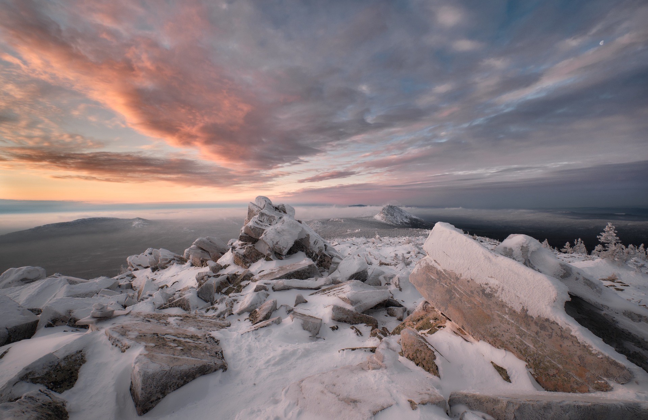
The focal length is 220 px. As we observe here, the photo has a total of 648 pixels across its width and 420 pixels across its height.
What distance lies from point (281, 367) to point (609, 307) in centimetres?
796

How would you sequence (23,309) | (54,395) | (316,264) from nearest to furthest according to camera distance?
1. (54,395)
2. (23,309)
3. (316,264)

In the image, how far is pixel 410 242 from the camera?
2866 centimetres

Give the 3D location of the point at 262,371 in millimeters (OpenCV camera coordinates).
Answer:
(-1544, 4046, 5516)

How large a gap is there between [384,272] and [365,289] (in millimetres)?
3632

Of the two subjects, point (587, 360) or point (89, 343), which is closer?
point (587, 360)

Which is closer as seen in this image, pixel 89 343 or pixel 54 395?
pixel 54 395

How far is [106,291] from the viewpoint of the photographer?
1186 cm

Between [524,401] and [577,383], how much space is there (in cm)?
182

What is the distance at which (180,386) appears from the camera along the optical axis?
4.74 metres

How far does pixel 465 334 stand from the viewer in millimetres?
5875

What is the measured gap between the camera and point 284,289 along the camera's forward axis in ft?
33.8

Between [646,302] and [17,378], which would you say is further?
[646,302]

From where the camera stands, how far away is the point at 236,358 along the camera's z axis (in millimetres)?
6039

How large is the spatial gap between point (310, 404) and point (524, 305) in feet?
17.0

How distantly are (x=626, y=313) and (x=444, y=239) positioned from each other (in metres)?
3.88

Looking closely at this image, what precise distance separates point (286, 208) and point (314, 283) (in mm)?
8094

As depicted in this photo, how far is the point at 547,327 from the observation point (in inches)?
186

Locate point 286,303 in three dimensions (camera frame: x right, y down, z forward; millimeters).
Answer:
(-1577, 3970, 9320)

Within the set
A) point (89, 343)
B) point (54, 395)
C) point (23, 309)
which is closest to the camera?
point (54, 395)

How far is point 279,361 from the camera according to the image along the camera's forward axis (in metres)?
5.85

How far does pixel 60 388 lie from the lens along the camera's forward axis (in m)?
4.39

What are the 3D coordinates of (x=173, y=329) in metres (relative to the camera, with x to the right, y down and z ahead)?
(-4.74, 3.77, 6.93)
